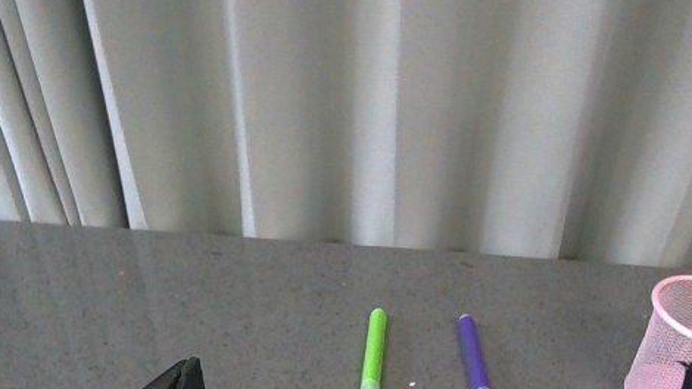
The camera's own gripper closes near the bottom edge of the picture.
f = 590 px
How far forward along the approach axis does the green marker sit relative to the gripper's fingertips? Looks like 29.1 cm.
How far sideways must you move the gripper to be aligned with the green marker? Looks like 1.7 cm left.
